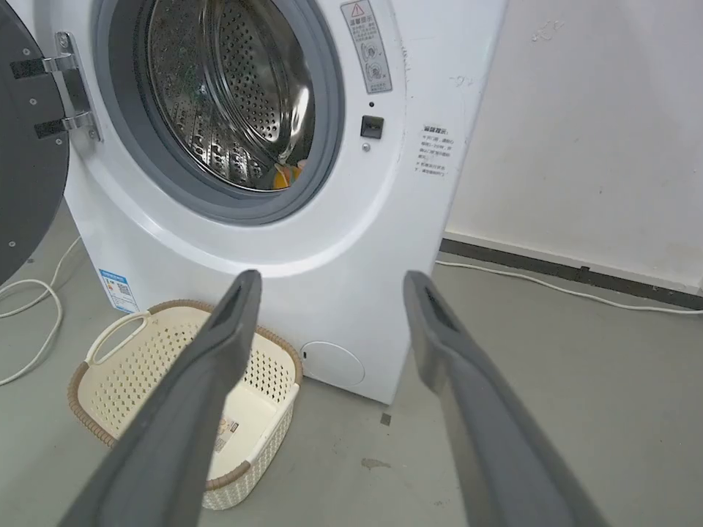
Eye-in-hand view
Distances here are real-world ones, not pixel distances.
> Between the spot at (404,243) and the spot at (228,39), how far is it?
25.0 inches
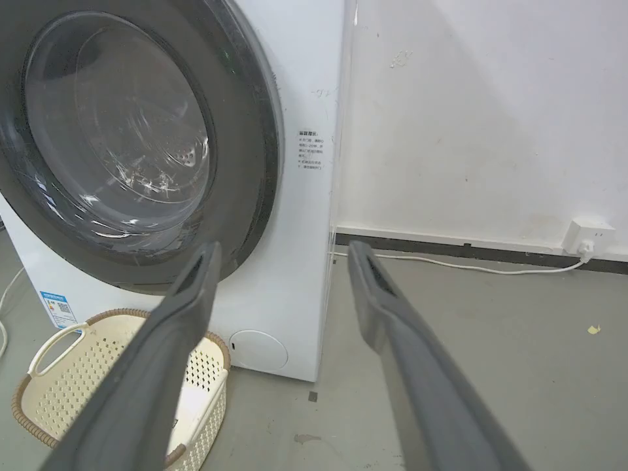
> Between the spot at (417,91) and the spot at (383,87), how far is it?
3.3 inches
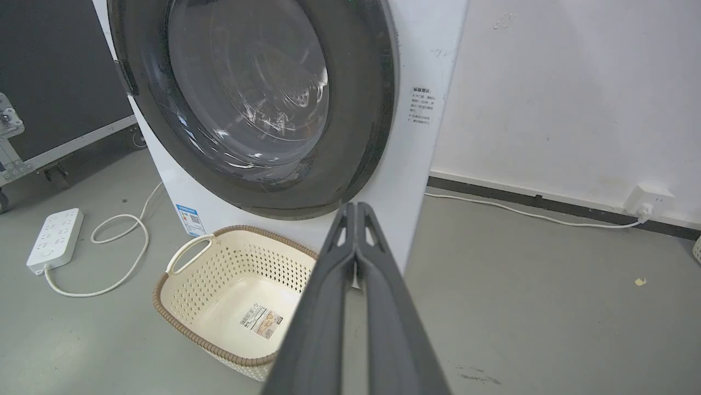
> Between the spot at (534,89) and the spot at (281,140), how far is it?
28.3 inches
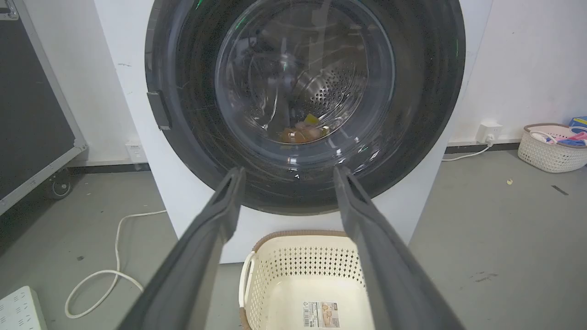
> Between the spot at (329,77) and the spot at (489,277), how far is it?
27.0 inches
